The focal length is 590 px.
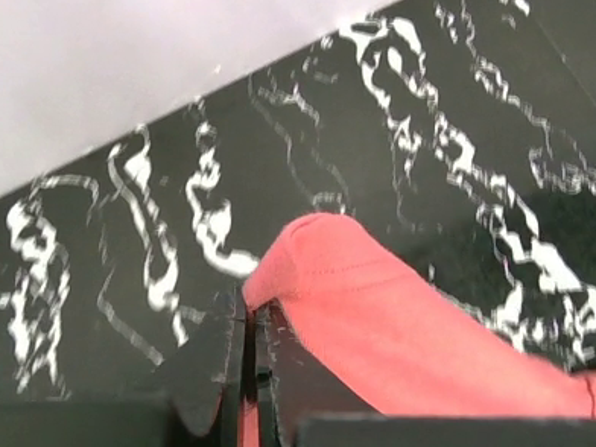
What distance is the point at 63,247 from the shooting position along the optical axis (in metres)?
0.34

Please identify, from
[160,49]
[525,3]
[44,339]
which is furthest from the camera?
[525,3]

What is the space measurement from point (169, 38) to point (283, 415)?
26.3cm

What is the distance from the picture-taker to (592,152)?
1.069ft

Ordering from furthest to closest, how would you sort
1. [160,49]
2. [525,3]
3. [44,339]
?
[525,3] > [44,339] > [160,49]

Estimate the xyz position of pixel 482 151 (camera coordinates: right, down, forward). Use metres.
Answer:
(0.101, -0.039, 0.332)

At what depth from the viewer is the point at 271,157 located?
0.34 m

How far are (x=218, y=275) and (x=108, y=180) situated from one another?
0.09m

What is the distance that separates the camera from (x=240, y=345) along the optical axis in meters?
0.11

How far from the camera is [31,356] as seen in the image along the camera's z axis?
32.5 centimetres

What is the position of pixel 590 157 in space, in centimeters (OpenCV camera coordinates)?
(15.6, -3.5, 32.5)

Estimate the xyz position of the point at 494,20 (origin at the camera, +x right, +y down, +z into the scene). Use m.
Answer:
(0.114, -0.118, 0.353)

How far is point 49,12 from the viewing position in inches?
9.76

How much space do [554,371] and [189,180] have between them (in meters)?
0.22

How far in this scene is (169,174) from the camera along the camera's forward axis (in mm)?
347

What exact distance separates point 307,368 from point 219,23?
9.84 inches

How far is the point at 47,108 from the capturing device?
30.4 cm

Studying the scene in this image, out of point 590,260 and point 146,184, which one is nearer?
point 590,260

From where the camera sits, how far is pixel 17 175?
345 millimetres

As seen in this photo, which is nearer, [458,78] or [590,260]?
[590,260]

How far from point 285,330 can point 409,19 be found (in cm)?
29.0

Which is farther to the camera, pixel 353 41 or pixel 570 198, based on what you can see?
pixel 353 41

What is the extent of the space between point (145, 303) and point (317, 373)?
25.0cm
